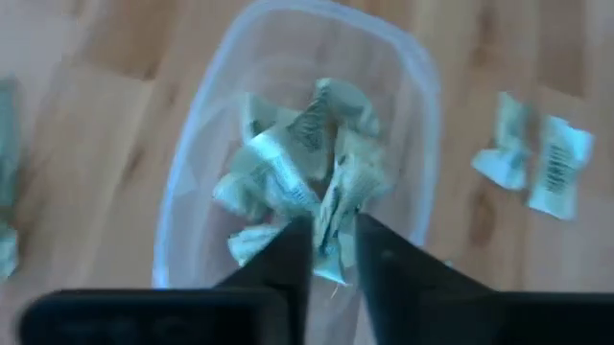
how far should the hand go to the side and up or down to be in front of the container at (422, 126)
Roughly is fine.
Answer: 0.06 m to the right, 0.02 m up
Along the approach vector, what's the offset from the TCP to the container at (422, 126)? Roughly is fine.
Answer: 0.09 m
